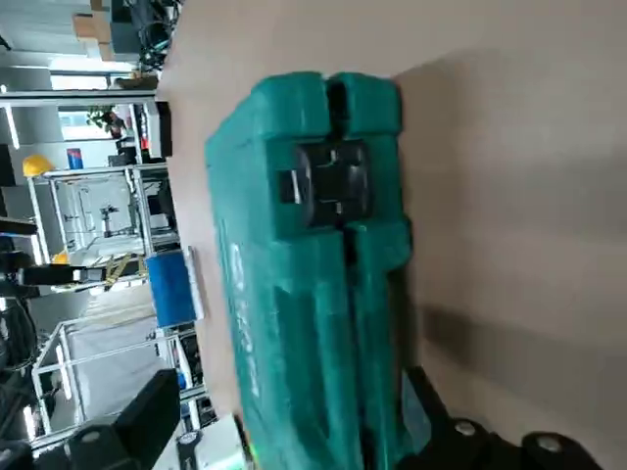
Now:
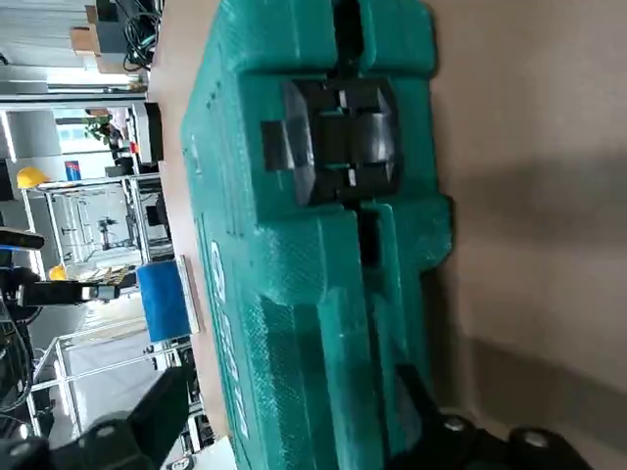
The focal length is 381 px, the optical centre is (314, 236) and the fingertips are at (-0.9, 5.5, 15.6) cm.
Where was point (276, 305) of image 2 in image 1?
[286, 292]
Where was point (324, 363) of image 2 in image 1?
[318, 333]
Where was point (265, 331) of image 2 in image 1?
[276, 311]
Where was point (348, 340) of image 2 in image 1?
[334, 317]
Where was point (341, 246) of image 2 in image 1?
[330, 254]
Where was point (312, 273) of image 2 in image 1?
[310, 272]
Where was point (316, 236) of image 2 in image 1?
[314, 247]
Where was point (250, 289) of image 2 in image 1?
[266, 281]
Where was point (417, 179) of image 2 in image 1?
[386, 206]
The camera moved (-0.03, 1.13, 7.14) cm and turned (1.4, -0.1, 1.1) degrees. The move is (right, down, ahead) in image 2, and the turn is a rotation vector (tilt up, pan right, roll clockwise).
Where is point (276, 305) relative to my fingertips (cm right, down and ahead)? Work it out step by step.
Match in image 1: (286, 292)
Lens distortion: small
Without the rotation = (286, 292) rotated by (-1.4, 0.1, -1.1) degrees = (288, 302)
Disparity in x = 288 - 276 = 12 px
Pixels from centre = 288 - 314 = -26 px
Depth = (focal length · move right - pixels from centre · move ahead) / disparity = (381 · (-0.03) - (-26) · 7.14) / 12 = (-11.43 - (-185.64)) / 12 = 174.21 / 12 = 14.5 cm
Right of the camera = (x - centre x) · depth / focal length = (276 - 314) · 14.5 / 381 = -1.4 cm
Down from the camera = (y - centre y) · depth / focal length = (305 - 236) · 14.5 / 381 = 2.6 cm
Offset = (right, down, depth) - fingertips = (-1.4, 2.6, 14.5) - (-0.9, 5.5, 15.6) = (-0.5, -2.9, -1.1) cm
Between the fingers? no
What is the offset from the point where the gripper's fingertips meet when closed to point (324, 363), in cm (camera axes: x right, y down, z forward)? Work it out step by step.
Match in image 1: (318, 333)
Lens distortion: small
Without the rotation = (318, 333) rotated by (-1.4, 0.1, -1.1) degrees = (321, 343)
Disparity in y = 343 - 363 = -20 px
Pixels from centre = 343 - 236 = 107 px
Depth = (focal length · move down - pixels from centre · move ahead) / disparity = (381 · 1.13 - 107 · 7.14) / (-20) = (430.53 - 763.98) / (-20) = -333.45 / (-20) = 16.7 cm
Right of the camera = (x - centre x) · depth / focal length = (324 - 314) · 16.7 / 381 = 0.4 cm
Down from the camera = (y - centre y) · depth / focal length = (363 - 236) · 16.7 / 381 = 5.6 cm
Offset = (right, down, depth) - fingertips = (0.4, 5.6, 16.7) - (-0.9, 5.5, 15.6) = (1.3, 0.1, 1.1) cm
Between the fingers? maybe
